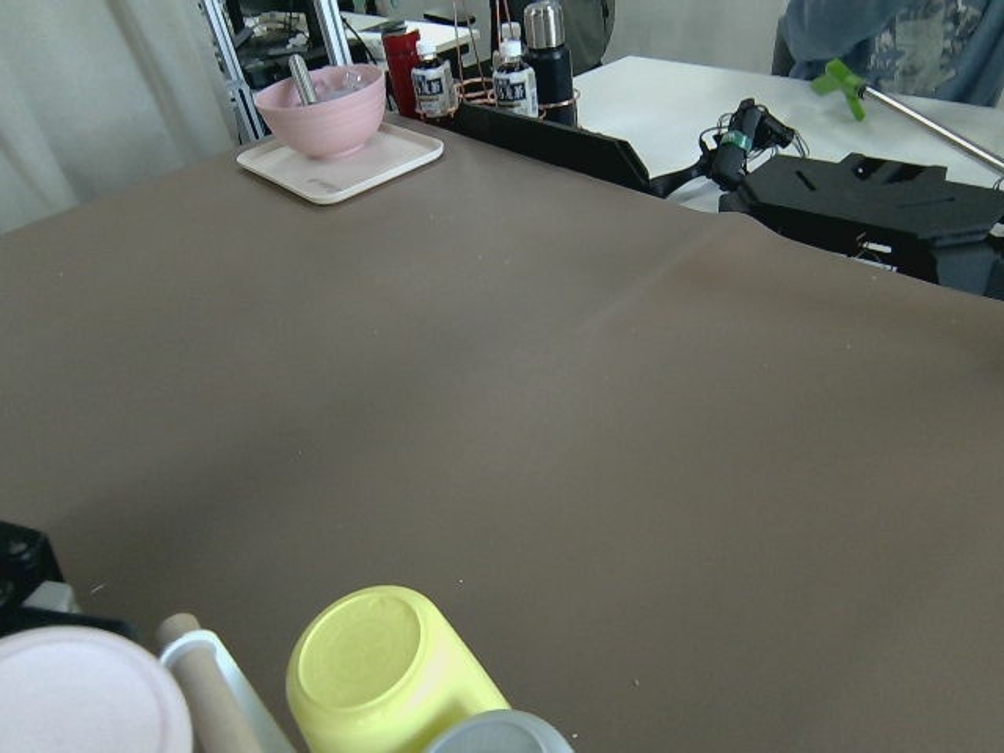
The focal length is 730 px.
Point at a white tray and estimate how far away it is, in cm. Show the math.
Pixel: (396, 149)
Edges: (265, 177), (440, 150)
Size in pixels = sqrt((440 - 265)^2 + (177 - 150)^2) = 177 px
Physical size ≈ 26.4 cm
Depth = focal length * physical size / size in pixels = 730 * 26.4 / 177 = 108.9 cm
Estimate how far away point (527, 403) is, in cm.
58.3
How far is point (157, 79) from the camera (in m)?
1.654
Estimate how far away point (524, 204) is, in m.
0.878
